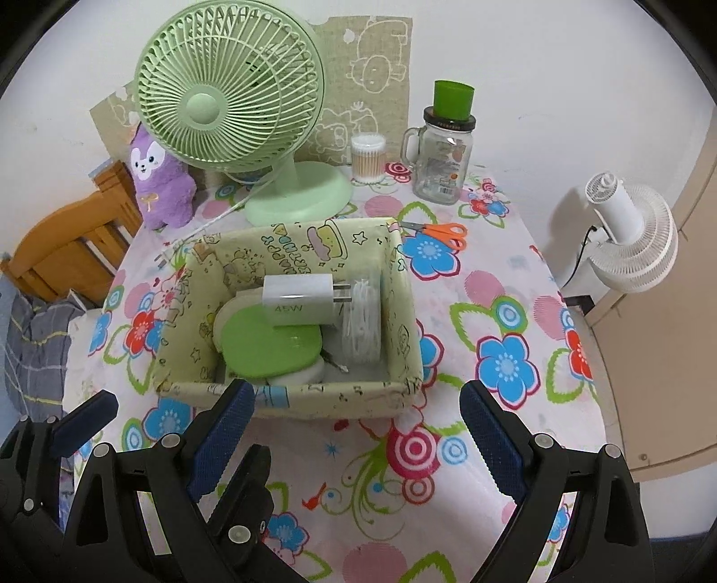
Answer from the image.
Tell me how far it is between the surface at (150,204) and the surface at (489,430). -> 52.6 cm
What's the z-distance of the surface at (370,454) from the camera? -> 22.0 cm
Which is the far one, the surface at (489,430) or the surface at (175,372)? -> The surface at (175,372)
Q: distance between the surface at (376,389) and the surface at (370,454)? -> 10.4 cm
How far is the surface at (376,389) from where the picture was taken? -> 15.7 cm
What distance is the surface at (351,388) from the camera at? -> 15.8 cm
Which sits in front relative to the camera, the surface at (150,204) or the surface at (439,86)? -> The surface at (439,86)
